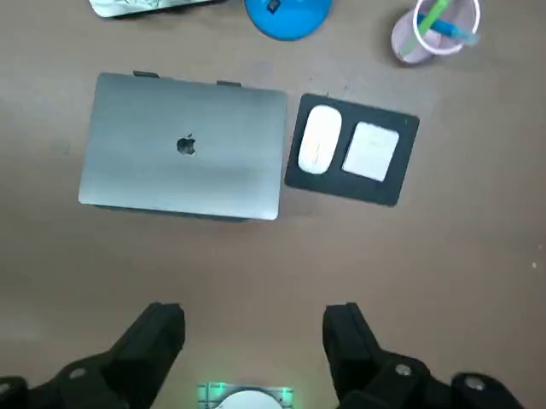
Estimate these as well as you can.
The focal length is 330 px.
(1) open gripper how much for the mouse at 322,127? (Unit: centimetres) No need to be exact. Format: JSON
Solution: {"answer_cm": 6}
